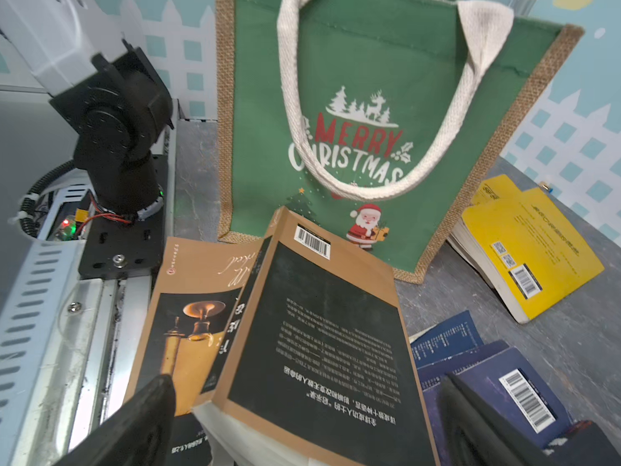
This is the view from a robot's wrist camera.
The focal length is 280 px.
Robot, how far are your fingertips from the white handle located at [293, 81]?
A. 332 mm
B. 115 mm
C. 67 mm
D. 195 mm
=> D
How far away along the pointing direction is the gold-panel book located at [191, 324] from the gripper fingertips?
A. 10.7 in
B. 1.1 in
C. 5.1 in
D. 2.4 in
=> C
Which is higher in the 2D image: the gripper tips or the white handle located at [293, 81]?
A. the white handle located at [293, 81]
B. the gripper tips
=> A
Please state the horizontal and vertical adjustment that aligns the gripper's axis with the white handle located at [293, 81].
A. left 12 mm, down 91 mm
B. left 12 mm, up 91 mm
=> B
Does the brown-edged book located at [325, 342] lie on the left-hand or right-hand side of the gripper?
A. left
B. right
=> B
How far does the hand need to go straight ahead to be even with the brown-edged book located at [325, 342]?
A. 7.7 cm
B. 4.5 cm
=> A
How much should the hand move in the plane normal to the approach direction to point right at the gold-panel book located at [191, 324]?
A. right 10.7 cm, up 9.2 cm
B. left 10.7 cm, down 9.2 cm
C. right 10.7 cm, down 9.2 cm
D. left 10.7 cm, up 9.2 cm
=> B
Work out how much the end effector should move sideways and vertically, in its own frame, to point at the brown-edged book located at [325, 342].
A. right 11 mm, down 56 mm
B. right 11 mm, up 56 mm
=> A
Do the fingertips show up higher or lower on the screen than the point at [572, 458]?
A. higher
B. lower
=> A
